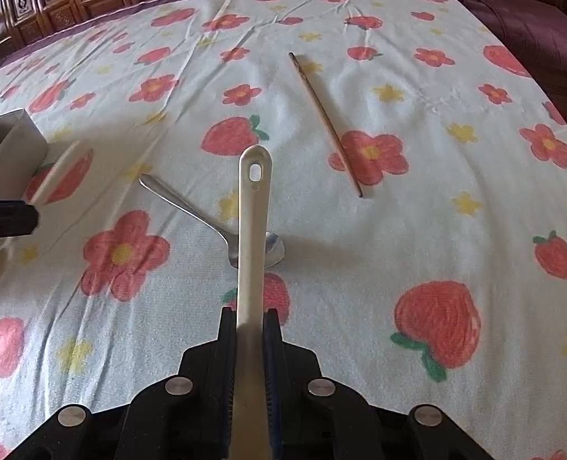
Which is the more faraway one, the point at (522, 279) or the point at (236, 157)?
the point at (236, 157)
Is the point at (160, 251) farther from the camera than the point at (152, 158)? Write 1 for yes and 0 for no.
0
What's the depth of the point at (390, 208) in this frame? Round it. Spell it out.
twenty-one centimetres
